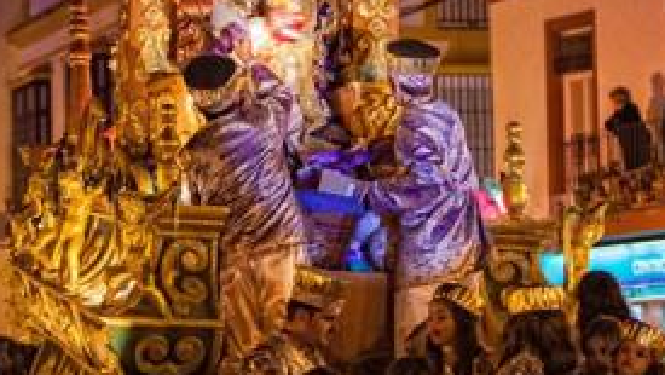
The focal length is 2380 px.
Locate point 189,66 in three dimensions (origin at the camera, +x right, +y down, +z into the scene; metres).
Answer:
(-0.62, -0.52, 10.32)

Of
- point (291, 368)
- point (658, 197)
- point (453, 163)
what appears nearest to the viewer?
point (291, 368)

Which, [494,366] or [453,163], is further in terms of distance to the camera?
[453,163]

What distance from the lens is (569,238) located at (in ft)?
30.5

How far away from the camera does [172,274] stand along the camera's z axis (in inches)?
385

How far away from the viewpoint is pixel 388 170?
35.4ft

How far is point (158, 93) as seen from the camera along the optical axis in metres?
11.1

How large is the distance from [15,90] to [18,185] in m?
8.95

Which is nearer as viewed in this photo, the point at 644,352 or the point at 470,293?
the point at 644,352

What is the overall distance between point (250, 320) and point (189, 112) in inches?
49.4

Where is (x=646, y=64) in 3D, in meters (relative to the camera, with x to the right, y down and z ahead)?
(3.58, -1.41, 27.15)

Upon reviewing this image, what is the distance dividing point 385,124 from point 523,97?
18407 mm

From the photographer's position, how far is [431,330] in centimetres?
878

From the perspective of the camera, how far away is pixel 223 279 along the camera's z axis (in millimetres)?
10250

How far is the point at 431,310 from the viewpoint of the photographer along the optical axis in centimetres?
894

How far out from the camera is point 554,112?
28.9 meters

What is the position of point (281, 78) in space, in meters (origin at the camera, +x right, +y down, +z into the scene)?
(-0.24, -0.51, 11.13)

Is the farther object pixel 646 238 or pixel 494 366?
pixel 646 238

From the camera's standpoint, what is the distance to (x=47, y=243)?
38.5ft

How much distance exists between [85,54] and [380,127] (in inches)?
131

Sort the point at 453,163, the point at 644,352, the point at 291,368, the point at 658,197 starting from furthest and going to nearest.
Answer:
the point at 658,197, the point at 453,163, the point at 291,368, the point at 644,352

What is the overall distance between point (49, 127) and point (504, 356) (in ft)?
127

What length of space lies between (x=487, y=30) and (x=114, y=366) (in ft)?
76.6
